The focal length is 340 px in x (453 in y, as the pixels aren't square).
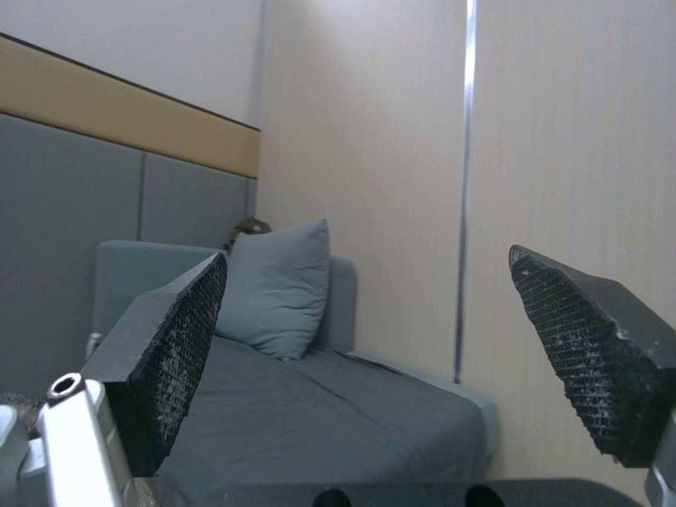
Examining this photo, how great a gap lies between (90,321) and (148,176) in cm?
56.9

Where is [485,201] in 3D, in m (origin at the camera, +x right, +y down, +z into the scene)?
(0.406, -0.114, 0.958)

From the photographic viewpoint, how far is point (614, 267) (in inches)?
30.48

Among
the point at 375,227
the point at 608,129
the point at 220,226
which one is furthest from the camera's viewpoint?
the point at 220,226

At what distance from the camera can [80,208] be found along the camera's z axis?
58.29 inches

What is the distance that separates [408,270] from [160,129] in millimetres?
1404

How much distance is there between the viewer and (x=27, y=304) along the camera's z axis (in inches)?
52.99

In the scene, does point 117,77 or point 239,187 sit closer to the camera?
point 117,77

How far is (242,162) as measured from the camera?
6.783ft

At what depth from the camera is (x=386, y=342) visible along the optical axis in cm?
116.2

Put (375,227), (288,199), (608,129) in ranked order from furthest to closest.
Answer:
(288,199), (375,227), (608,129)

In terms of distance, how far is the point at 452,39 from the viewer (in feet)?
3.284

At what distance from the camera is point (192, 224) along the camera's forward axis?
1893 millimetres

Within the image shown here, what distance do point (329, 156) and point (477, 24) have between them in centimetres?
61.4

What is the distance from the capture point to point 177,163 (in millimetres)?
1815

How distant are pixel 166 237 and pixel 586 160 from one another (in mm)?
1785

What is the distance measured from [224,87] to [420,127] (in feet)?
4.442

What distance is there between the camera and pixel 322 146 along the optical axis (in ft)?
4.527

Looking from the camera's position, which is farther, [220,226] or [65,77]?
[220,226]

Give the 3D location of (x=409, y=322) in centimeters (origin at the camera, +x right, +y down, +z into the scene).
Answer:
(22.4, 16.0, 110.7)

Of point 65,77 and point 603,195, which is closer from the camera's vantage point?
point 603,195

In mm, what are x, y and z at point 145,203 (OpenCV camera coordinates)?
(-963, -197, 1694)

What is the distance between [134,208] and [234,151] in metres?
0.607
